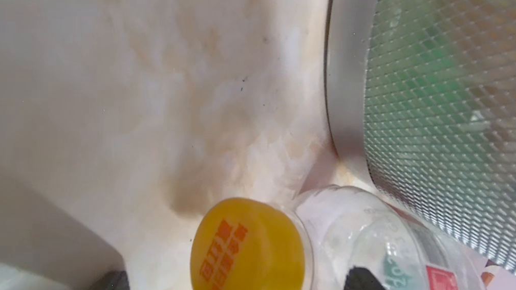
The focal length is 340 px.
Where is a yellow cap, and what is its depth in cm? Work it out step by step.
Location: (246, 252)
Edges: (191, 253), (305, 275)
Size in the image = sqrt((305 - 191)**2 + (275 - 253)**2) = 116 px
Actual size ~ 3.0 cm
Distance from the camera = focal length * actual size / size in the image = 340 * 3.0 / 116 = 8.8 cm
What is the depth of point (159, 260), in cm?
10.5
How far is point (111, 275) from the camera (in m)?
0.088
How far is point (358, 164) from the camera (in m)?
0.157
